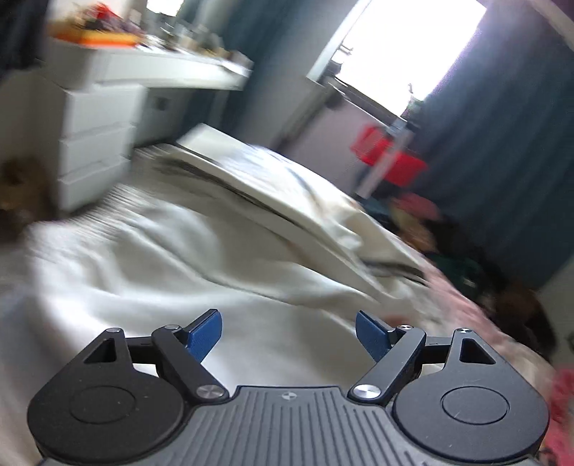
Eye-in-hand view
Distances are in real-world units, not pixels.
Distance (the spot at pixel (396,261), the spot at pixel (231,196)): 0.33 m
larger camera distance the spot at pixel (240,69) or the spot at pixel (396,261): the spot at pixel (240,69)
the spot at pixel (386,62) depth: 1.35 m
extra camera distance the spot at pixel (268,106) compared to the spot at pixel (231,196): 1.26 m
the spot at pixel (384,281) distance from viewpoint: 0.47 m
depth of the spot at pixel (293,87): 1.55 m
